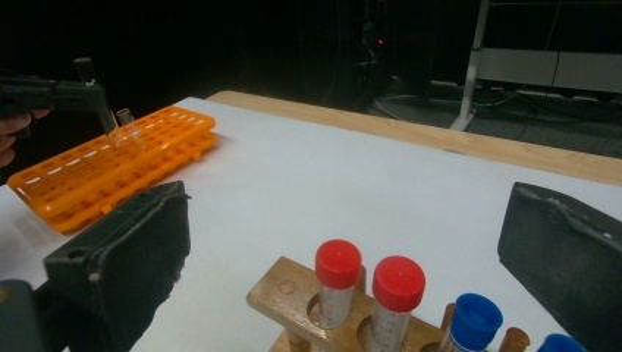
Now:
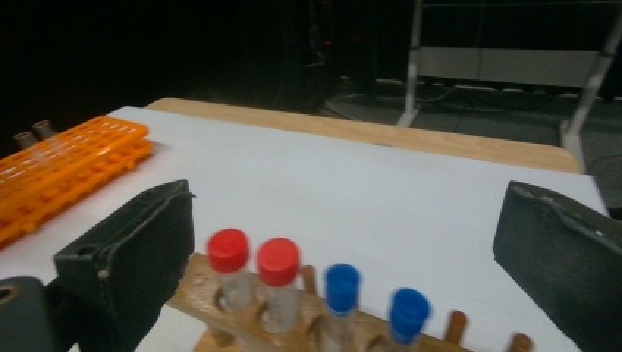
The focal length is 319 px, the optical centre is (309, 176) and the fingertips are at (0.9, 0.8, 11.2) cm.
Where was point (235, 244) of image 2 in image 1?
[348, 258]
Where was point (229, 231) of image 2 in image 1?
[340, 242]
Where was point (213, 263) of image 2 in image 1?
[321, 276]
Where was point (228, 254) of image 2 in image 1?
[341, 269]
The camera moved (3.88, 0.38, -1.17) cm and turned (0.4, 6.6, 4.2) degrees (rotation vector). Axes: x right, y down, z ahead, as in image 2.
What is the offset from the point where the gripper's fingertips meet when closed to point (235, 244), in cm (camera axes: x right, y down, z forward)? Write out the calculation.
Match in image 1: (348, 258)
Lens distortion: small
Without the rotation = (348, 258) rotated by (-0.4, -6.6, -4.2) degrees = (317, 258)
Parallax in x = 317 - 235 = 82 px
Pixels from centre = 317 - 309 = 8 px
Depth = (focal length · move right - pixels from centre · move ahead) / parallax = (319 · 3.88 - 8 · (-1.17)) / 82 = (1237.72 - (-9.36)) / 82 = 1247.08 / 82 = 15.2 cm
Right of the camera = (x - centre x) · depth / focal length = (235 - 309) · 15.2 / 319 = -3.5 cm
Down from the camera = (y - centre y) · depth / focal length = (244 - 176) · 15.2 / 319 = 3.2 cm
From the fingertips = (right, down, depth) - fingertips = (-3.5, 3.2, 15.2) - (0.9, 0.8, 11.2) = (-4.4, 2.4, 4.0) cm
Between the fingers? no
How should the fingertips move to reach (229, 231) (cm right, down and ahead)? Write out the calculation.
Match in image 1: (340, 242)
Lens distortion: small
Without the rotation = (340, 242) rotated by (-0.4, -6.6, -4.2) degrees = (308, 243)
Parallax in x = 308 - 229 = 79 px
Pixels from centre = 308 - 309 = -1 px
Depth = (focal length · move right - pixels from centre · move ahead) / parallax = (319 · 3.88 - (-1) · (-1.17)) / 79 = (1237.72 - 1.17) / 79 = 1236.55 / 79 = 15.7 cm
Right of the camera = (x - centre x) · depth / focal length = (229 - 309) · 15.7 / 319 = -3.9 cm
Down from the camera = (y - centre y) · depth / focal length = (231 - 176) · 15.7 / 319 = 2.7 cm
From the fingertips = (right, down, depth) - fingertips = (-3.9, 2.7, 15.7) - (0.9, 0.8, 11.2) = (-4.8, 1.9, 4.5) cm
Between the fingers? no
